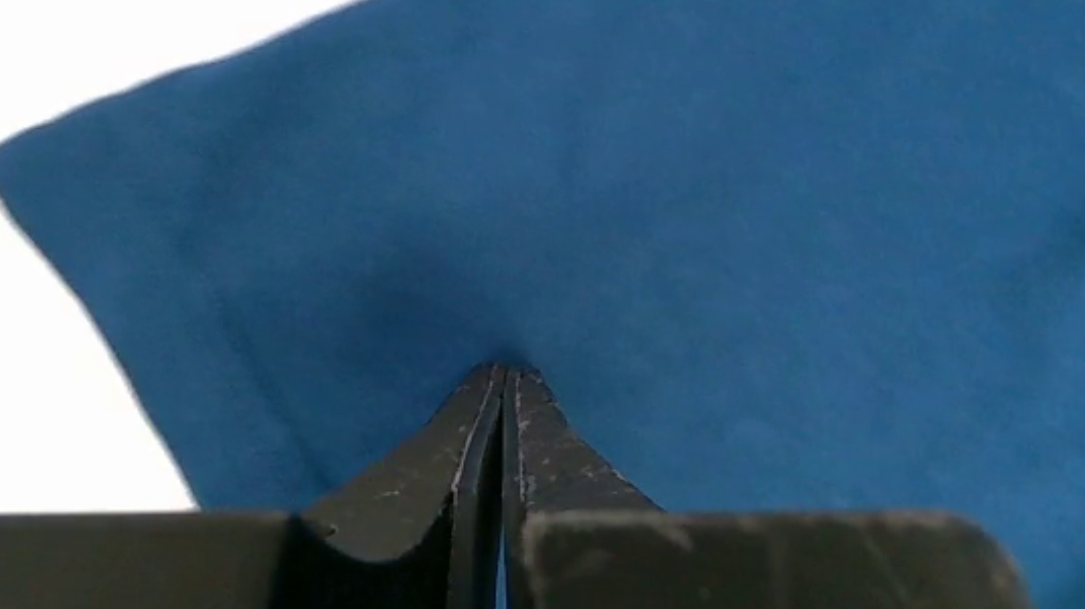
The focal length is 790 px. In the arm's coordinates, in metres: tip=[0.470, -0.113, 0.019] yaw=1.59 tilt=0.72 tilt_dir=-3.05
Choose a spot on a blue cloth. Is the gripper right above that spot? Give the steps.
Blue cloth: at (786, 148)
Spot straight below the gripper: (504, 375)
Offset right in the picture ≈ 0.051 m
Offset up in the picture ≈ 0.042 m
Picture right, in the arm's axes = (cos(yaw), sin(yaw)) = (cos(1.59), sin(1.59)) = (-0.019, 1.000)
Picture up, in the arm's axes = (-sin(yaw), cos(yaw)) = (-1.000, -0.019)
Move = offset right × picture right + offset up × picture up = 0.051 × (-0.019, 1.000) + 0.042 × (-1.000, -0.019) = (-0.043, 0.050) m
Goal = tip + move = (0.470, -0.113) + (-0.043, 0.050) = (0.427, -0.063) m
Distance to move = √((-0.043)² + 0.050²) = 0.066 m
Lined up (within 0.02 m)? 0.066 ≥ 0.02, so no
